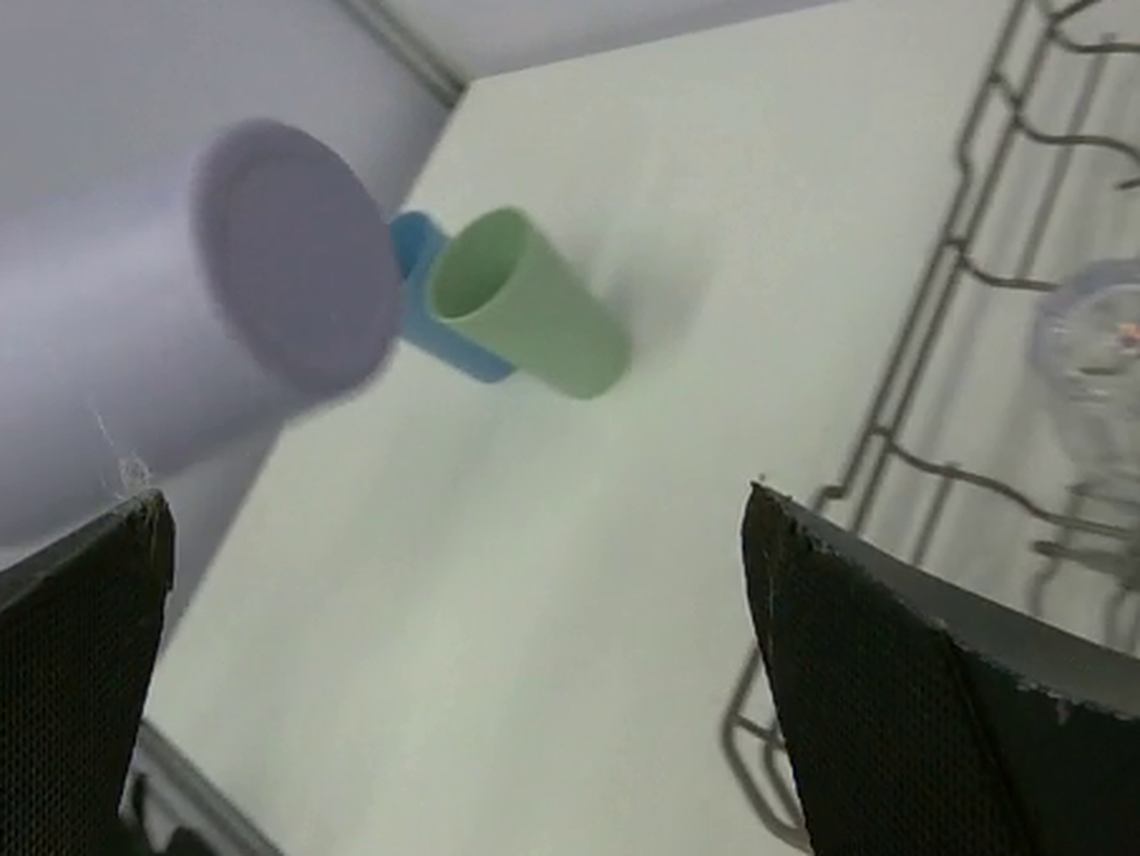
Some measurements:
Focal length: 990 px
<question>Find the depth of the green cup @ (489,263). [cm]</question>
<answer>Maybe 66.3 centimetres.</answer>
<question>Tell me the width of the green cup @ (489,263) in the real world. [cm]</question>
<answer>The green cup @ (489,263): about 6.9 centimetres.</answer>
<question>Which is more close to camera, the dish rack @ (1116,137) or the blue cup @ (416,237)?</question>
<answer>The closer one is the dish rack.</answer>
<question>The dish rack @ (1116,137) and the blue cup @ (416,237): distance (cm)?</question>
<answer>approx 43.5 centimetres</answer>
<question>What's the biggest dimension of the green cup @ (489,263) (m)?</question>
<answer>It measures roughly 0.141 metres.</answer>
